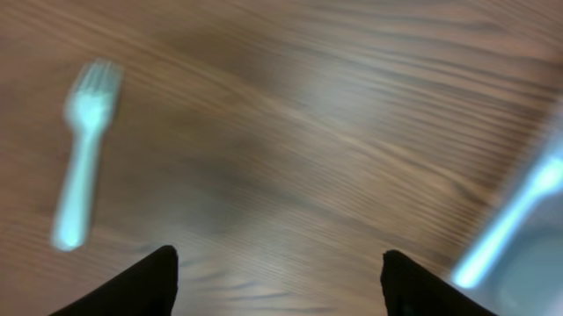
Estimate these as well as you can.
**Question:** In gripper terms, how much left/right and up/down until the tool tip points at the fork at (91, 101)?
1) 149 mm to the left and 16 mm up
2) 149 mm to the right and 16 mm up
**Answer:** 1

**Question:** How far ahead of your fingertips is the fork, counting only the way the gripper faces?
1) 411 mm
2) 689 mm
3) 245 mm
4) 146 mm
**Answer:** 4

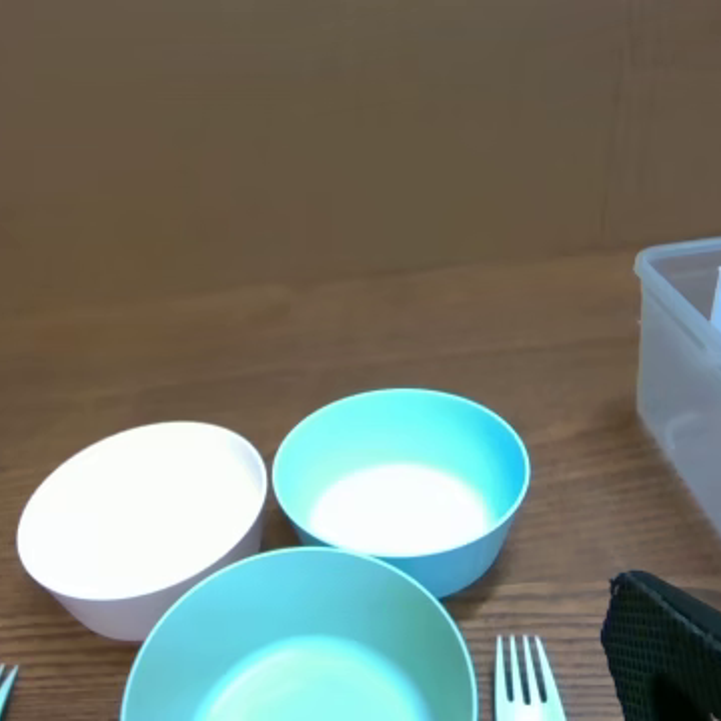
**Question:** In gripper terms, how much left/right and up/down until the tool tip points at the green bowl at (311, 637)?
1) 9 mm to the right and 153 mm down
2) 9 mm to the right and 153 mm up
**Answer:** 1

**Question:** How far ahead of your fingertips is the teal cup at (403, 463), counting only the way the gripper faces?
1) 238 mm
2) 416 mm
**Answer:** 1

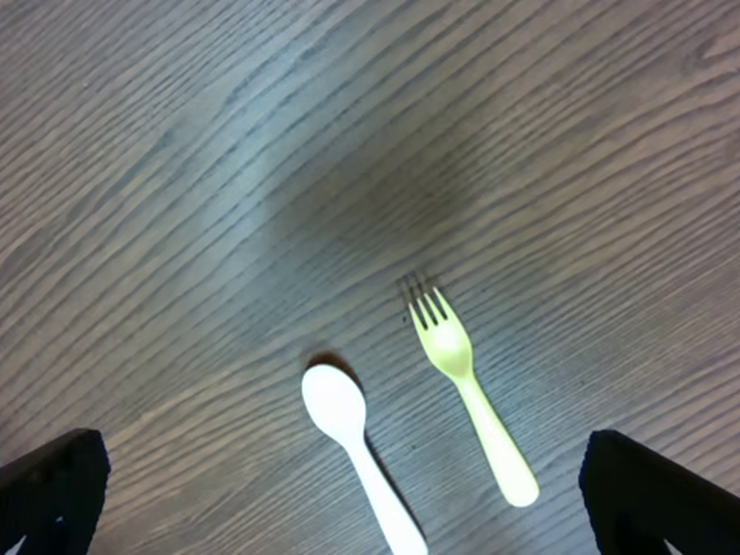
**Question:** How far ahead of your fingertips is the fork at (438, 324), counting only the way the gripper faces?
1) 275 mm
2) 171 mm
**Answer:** 2

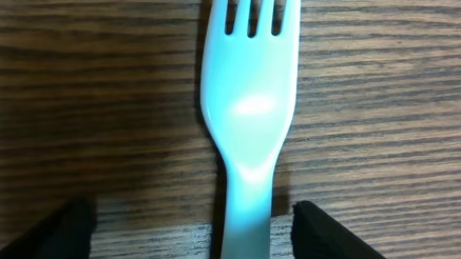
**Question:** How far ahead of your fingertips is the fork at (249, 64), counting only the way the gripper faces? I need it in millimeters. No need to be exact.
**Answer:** 9 mm.

